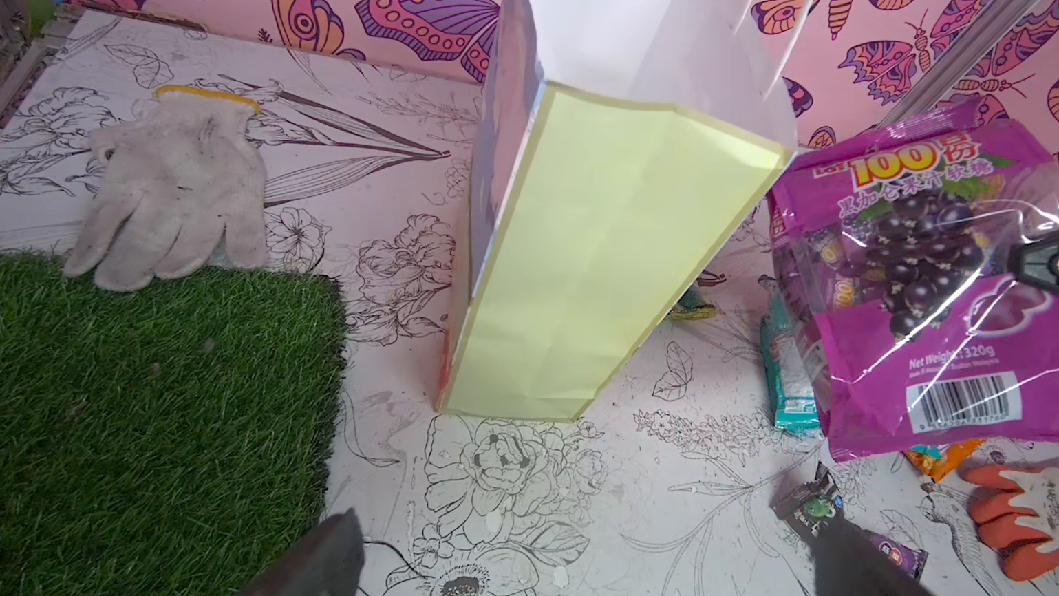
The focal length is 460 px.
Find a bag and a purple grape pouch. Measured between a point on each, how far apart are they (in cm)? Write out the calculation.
Bag: pixel (635, 142), depth ≈ 17.5 cm
Purple grape pouch: pixel (947, 354), depth ≈ 23.6 cm
Difference in the image plane ≈ 18.7 cm
Depth difference = 23.6 - 17.5 = 6.1 cm
Straight-line distance = √(difference in the image plane² + depth difference²) = √(18.7² + 6.1²) = 19.7 cm
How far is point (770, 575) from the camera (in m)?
0.366
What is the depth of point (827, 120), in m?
0.839
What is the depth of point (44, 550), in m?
0.232
